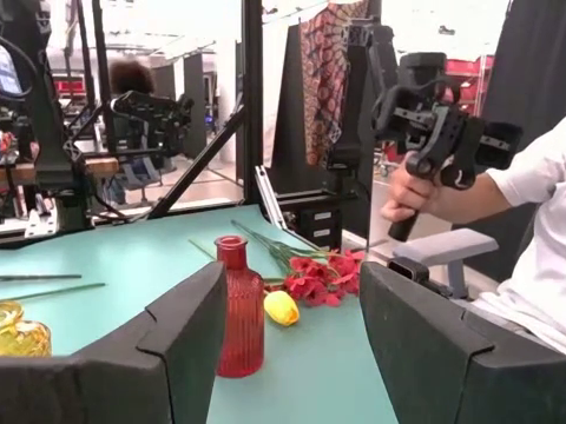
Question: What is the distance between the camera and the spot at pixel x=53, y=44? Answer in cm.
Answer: 55.3 cm

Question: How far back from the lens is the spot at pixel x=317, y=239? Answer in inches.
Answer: 36.9 in

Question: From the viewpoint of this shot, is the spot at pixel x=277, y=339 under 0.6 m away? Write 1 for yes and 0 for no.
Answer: 1

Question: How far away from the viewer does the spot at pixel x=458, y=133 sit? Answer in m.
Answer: 0.421 m

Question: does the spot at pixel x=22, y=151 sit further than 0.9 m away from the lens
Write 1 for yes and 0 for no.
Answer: 1

